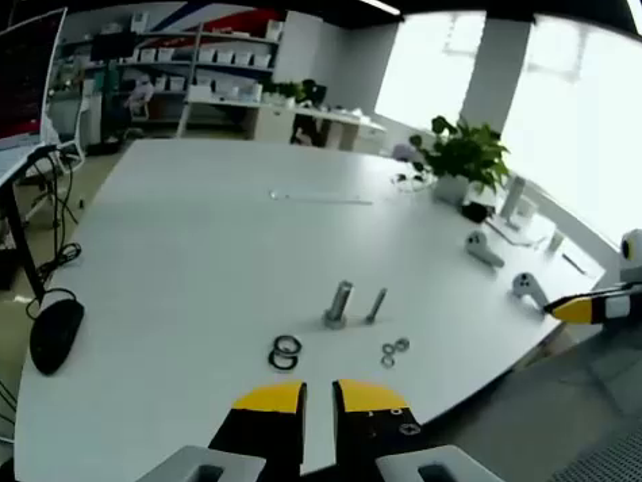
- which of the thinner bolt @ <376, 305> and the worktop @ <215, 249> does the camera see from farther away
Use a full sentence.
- Seen from the camera, of the thinner bolt @ <376, 305> and the worktop @ <215, 249> the further one is the worktop.
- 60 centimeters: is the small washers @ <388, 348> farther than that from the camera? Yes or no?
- no
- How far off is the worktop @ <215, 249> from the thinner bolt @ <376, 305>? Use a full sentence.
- The segment joining the thinner bolt @ <376, 305> and the worktop @ <215, 249> has a length of 28.8 centimeters.
